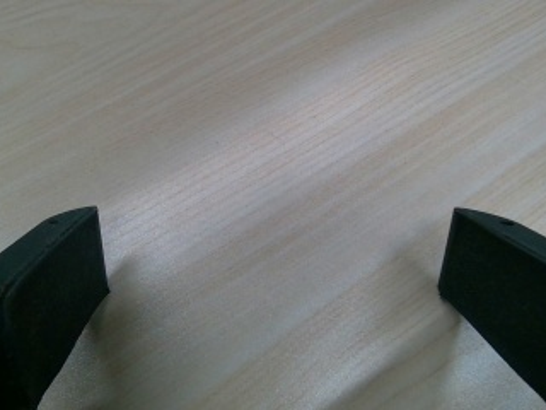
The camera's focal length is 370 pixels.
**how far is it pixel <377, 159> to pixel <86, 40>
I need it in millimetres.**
approximately 118 millimetres

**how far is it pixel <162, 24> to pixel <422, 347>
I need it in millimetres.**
approximately 144 millimetres

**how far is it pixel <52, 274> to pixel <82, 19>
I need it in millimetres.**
approximately 122 millimetres

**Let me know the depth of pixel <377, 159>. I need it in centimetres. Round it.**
approximately 12 centimetres

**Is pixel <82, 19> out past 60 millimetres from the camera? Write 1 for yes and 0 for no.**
1

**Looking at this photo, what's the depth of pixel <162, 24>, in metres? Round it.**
approximately 0.14 metres

